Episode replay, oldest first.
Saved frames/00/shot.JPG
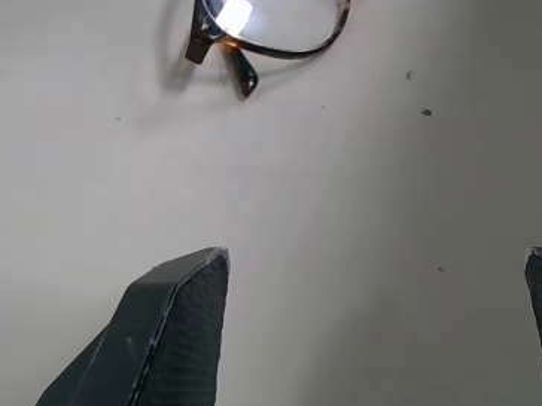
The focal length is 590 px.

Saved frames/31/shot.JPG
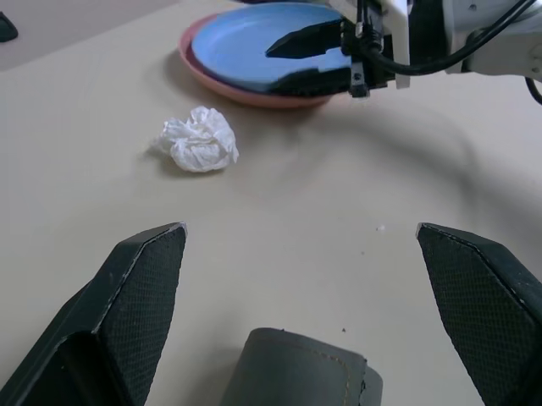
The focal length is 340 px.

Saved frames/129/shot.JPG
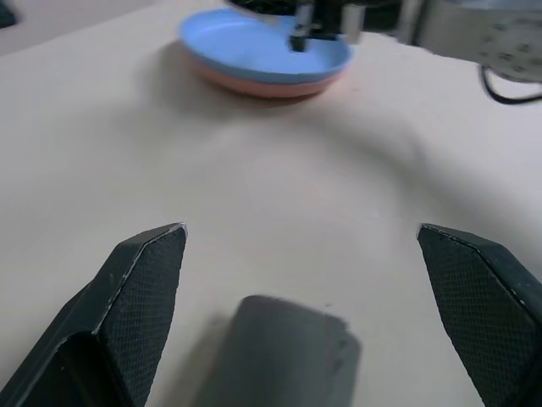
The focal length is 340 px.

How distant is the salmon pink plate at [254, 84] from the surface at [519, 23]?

~0.204 m.

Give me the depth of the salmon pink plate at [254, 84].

~0.316 m.

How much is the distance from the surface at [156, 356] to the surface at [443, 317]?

~0.073 m.

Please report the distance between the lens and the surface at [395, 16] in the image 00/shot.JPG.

~0.184 m.

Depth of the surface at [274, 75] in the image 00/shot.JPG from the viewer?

~0.178 m.

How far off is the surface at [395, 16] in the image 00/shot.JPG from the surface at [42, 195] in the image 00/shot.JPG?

~0.118 m.

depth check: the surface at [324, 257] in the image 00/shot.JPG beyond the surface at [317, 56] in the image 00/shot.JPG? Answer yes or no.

No.

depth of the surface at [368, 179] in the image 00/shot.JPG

~0.159 m.

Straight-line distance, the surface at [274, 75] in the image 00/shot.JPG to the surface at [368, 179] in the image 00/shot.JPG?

~0.045 m.

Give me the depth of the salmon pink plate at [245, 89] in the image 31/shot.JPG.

~0.308 m.

